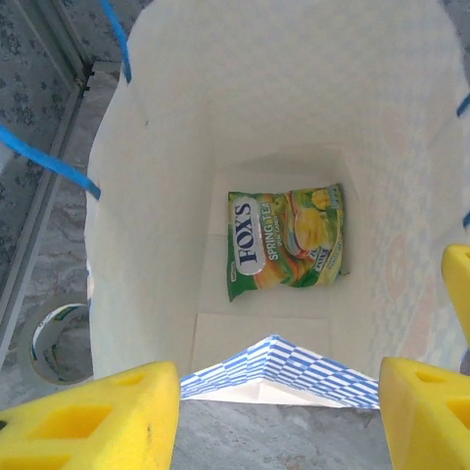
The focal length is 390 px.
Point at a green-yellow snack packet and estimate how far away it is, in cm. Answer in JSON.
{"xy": [285, 237], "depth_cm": 44.3}
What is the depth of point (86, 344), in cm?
42.0
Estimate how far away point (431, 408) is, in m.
0.065
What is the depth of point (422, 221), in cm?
25.9
